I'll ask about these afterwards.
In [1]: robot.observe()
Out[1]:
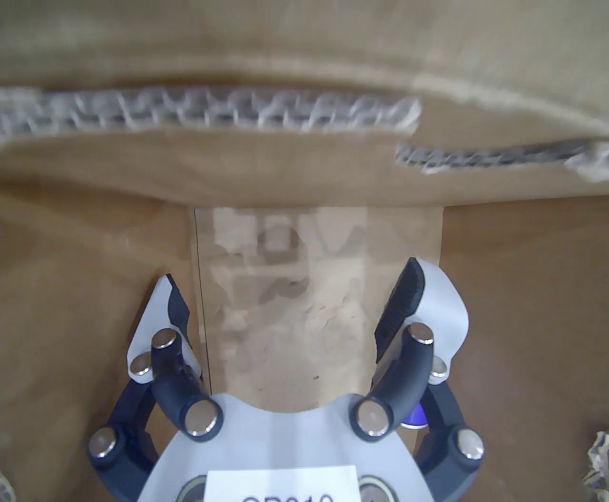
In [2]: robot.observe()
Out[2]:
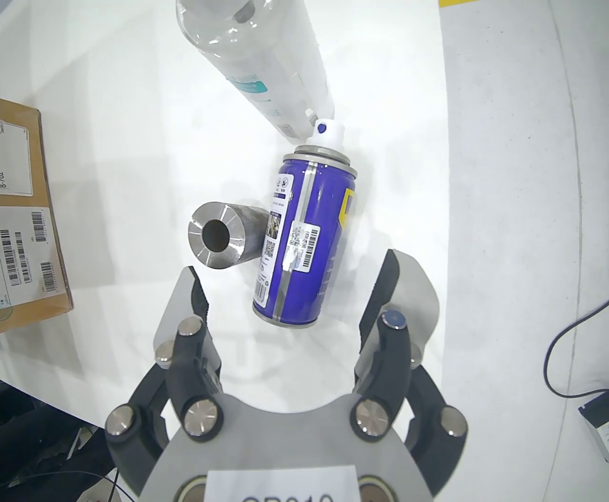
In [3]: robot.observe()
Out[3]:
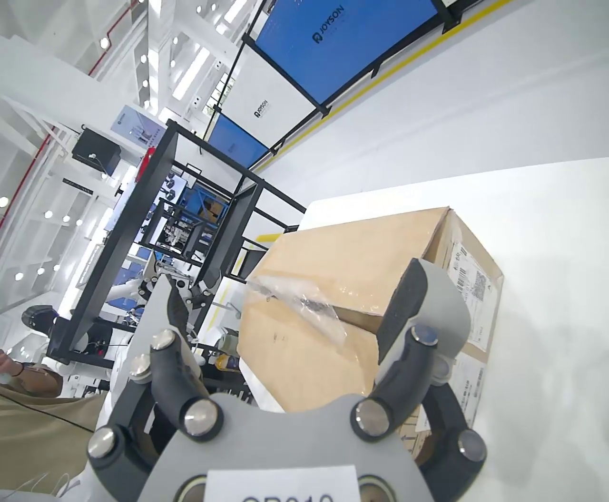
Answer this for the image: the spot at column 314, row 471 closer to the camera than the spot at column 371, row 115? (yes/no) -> yes
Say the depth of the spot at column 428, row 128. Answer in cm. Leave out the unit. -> 136.6
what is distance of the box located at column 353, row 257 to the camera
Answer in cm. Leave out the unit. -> 24.9
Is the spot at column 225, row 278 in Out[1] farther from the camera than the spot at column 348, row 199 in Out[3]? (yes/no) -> no
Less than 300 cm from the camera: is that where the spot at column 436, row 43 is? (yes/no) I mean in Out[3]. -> yes
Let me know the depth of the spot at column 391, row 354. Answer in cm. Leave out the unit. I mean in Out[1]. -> 7.6
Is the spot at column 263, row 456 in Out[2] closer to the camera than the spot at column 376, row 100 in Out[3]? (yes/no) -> yes
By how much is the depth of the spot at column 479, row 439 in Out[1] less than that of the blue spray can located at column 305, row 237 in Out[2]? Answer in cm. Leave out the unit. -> 5.8
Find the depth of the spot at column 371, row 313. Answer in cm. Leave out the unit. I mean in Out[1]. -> 21.4
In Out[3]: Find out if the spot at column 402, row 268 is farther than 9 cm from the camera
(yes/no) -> yes
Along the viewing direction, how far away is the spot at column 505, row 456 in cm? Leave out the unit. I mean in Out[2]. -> 65.1
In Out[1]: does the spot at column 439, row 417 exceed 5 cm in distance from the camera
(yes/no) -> yes
